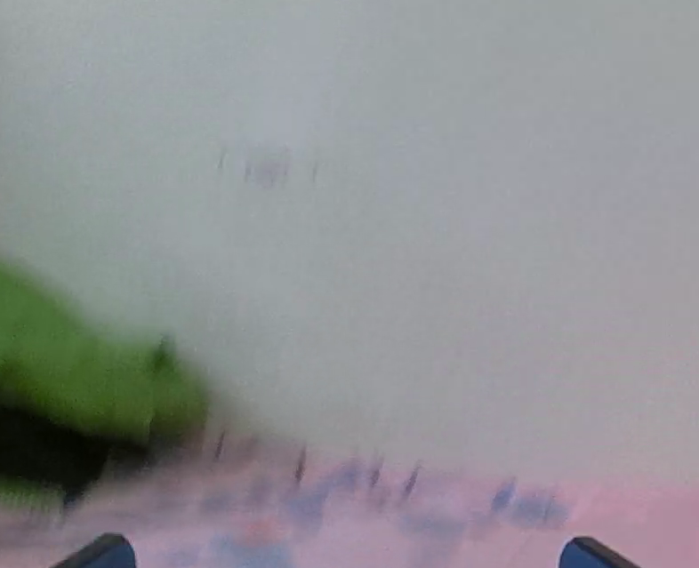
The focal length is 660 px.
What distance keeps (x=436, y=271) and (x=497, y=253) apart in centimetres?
4.2

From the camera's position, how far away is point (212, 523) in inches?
13.56

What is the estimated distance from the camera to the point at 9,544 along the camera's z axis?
0.934 ft

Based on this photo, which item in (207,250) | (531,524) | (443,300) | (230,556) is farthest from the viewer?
(207,250)

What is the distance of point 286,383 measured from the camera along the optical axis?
0.48 metres

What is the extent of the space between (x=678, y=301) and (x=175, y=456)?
14.18 inches

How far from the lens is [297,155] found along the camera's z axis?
0.47 metres

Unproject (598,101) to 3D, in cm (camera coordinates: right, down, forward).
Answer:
(15.5, -11.9, 38.7)

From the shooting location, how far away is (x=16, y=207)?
573mm

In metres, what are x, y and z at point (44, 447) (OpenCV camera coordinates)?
(-0.185, 0.093, 0.359)

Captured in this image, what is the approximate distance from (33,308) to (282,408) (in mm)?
195

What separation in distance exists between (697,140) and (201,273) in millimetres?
363

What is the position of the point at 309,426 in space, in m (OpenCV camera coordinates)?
(-0.030, 0.103, 0.471)

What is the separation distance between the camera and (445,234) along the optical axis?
429mm

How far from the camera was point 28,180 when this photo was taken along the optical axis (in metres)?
0.56

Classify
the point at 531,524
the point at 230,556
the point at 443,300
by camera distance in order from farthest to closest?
the point at 443,300 → the point at 531,524 → the point at 230,556

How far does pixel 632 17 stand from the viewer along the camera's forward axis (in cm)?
37.5

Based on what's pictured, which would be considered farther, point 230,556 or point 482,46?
point 482,46

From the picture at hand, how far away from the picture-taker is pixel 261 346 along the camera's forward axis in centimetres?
48.2

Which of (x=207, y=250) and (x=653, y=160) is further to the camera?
(x=207, y=250)

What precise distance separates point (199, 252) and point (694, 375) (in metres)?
0.36

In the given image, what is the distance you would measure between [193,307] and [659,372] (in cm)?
34.0

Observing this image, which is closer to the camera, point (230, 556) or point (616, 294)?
point (230, 556)
